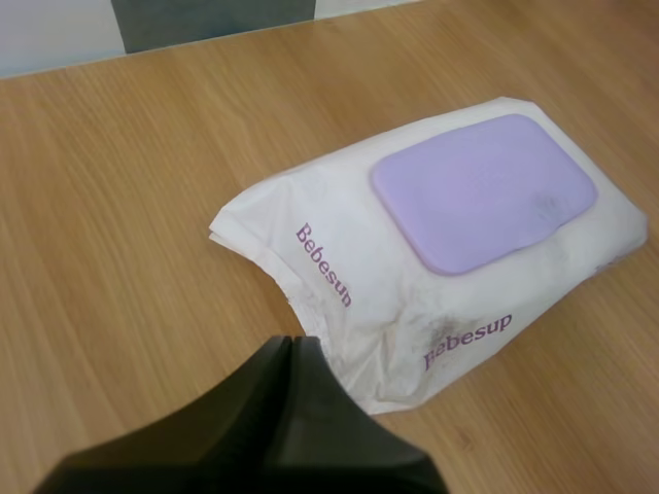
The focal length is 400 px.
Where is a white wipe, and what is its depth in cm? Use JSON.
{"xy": [402, 328], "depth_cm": 16.4}
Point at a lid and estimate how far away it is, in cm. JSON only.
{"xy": [481, 190], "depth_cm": 18.9}
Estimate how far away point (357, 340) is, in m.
0.173
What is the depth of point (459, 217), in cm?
18.0
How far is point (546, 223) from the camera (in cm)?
18.7
